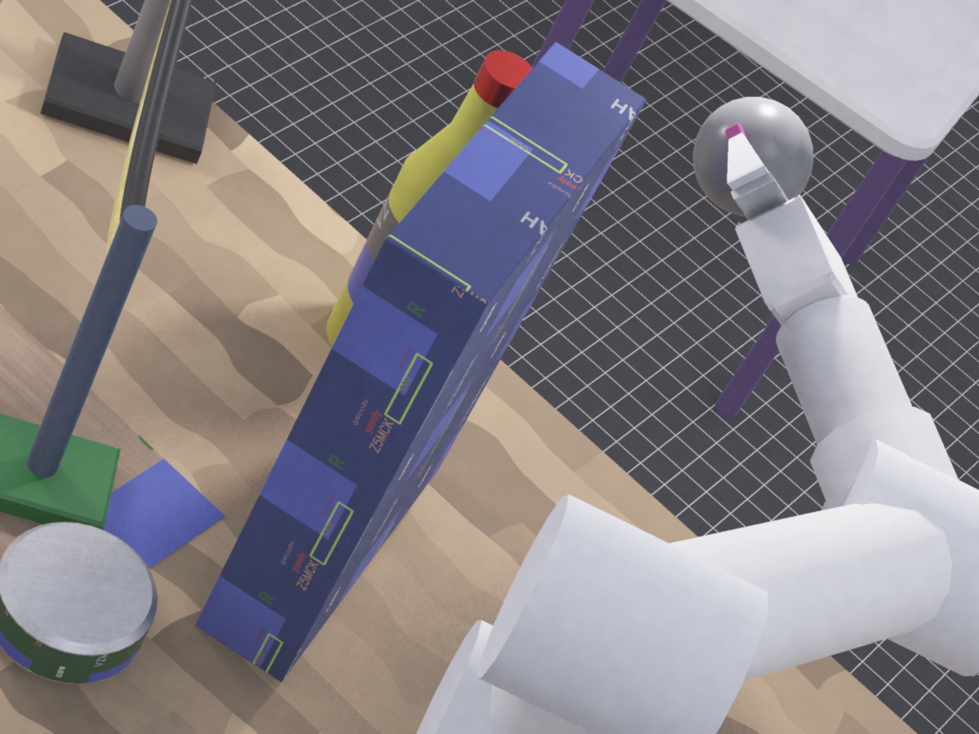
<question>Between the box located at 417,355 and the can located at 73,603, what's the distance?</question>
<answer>From the box located at 417,355 to the can located at 73,603 it is 0.8 feet.</answer>
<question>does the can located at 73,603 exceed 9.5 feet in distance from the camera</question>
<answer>no</answer>
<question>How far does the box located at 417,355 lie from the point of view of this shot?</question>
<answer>Measured from the camera, the box located at 417,355 is 4.1 feet away.</answer>
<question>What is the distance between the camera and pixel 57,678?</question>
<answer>Pixel 57,678 lies at roughly 4.4 feet from the camera.</answer>
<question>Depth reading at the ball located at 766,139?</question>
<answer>The camera sees the ball located at 766,139 at a depth of 4.7 feet.</answer>
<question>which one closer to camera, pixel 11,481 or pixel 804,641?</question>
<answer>Comparing how far pixel 11,481 and pixel 804,641 are from the camera, the nearer is pixel 804,641.</answer>
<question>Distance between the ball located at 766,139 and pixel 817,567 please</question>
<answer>The actual distance between the ball located at 766,139 and pixel 817,567 is close to 1.1 feet.</answer>
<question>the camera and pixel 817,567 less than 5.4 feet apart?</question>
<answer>yes</answer>
